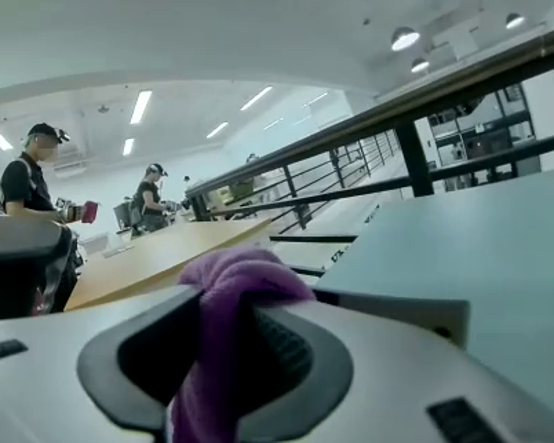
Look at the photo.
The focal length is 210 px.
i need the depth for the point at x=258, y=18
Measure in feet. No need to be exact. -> 6
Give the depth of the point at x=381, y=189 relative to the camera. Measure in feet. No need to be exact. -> 2
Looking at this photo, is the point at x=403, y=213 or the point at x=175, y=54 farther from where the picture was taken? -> point at x=175, y=54
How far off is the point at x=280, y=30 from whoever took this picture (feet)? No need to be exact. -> 7
